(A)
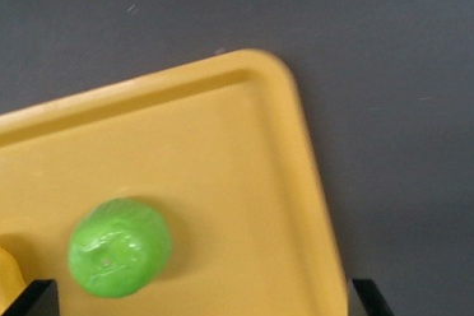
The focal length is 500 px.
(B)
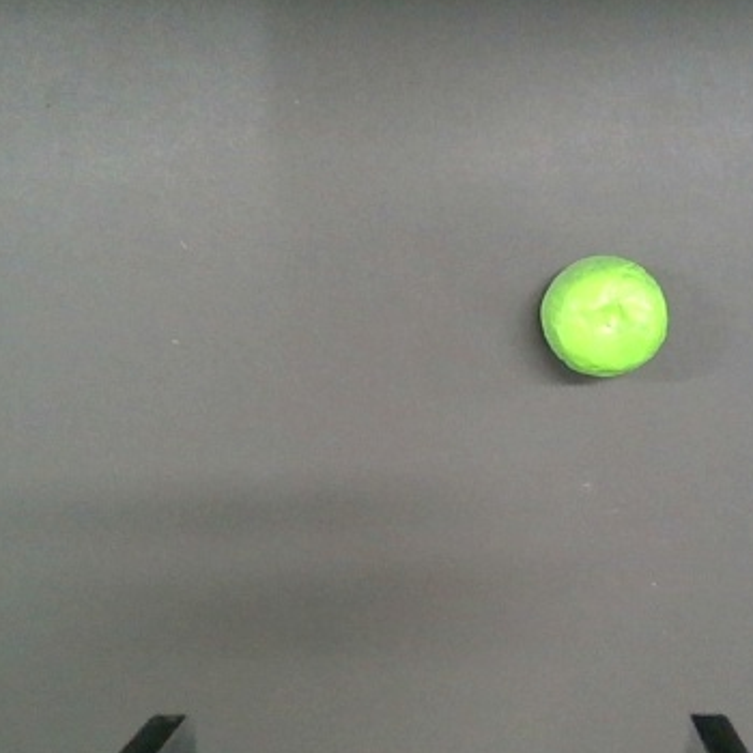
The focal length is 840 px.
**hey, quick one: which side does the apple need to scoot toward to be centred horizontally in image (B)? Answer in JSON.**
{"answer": "left"}

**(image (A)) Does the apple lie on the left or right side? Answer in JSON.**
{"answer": "left"}

